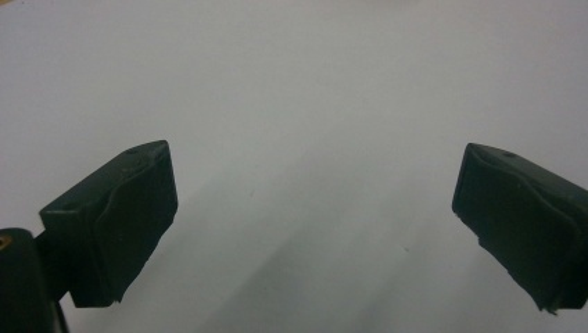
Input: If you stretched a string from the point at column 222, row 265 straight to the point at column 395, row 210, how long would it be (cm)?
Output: 8.1
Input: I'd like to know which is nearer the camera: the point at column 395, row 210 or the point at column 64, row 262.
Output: point at column 64, row 262
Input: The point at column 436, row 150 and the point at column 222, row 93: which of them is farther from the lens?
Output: point at column 222, row 93
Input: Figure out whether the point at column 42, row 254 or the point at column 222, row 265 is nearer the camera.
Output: point at column 42, row 254
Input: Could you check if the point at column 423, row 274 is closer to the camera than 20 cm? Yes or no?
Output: Yes
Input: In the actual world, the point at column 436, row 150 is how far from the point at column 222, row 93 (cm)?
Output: 13.0
